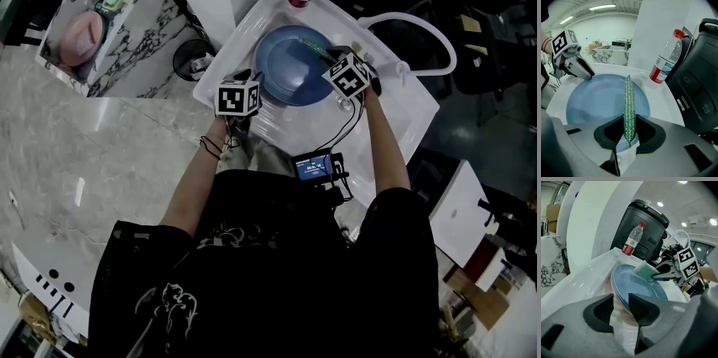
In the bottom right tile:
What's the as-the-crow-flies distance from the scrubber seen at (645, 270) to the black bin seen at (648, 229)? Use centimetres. Approximately 51.1 cm.
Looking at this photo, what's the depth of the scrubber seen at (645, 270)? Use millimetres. Its depth is about 226 mm.
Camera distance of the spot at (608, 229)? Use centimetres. 21.3 cm.
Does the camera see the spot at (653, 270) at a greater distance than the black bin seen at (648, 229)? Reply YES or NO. NO
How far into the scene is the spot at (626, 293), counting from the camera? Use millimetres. 142 mm, roughly.
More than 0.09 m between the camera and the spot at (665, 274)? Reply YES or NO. YES
